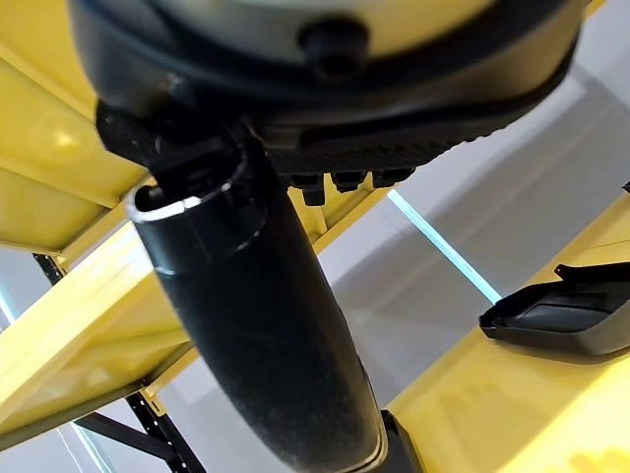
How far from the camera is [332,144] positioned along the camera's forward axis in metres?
0.063

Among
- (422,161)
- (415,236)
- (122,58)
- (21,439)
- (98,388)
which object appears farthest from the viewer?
(415,236)

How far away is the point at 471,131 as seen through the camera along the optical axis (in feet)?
0.202

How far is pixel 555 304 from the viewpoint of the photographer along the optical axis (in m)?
0.402

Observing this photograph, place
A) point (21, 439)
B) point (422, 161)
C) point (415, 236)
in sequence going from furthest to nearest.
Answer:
point (415, 236) → point (21, 439) → point (422, 161)

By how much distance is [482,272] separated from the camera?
79.4cm

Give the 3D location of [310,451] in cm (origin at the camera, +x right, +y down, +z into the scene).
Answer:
(-0.1, 6.0, 8.7)

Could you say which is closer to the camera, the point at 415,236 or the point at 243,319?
the point at 243,319

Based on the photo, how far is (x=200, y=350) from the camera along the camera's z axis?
71 mm

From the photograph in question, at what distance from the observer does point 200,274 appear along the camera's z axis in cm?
6.3

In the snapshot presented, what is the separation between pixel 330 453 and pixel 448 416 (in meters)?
0.401

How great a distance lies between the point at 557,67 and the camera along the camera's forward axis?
5.4 centimetres

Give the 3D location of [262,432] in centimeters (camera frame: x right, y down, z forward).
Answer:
(-1.4, 5.1, 8.1)

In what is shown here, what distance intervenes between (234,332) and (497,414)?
1.299 feet

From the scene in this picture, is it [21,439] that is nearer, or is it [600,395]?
[600,395]

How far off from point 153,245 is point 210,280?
0.044 ft

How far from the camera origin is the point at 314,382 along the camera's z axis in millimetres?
77

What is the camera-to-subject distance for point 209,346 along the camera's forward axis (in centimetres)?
6.8

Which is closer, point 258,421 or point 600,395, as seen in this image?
point 258,421

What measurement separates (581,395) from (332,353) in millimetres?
336

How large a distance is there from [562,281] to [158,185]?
502 mm

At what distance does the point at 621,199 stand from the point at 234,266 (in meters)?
0.784

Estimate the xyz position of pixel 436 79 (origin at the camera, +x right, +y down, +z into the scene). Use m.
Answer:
(0.020, -0.028, 0.050)
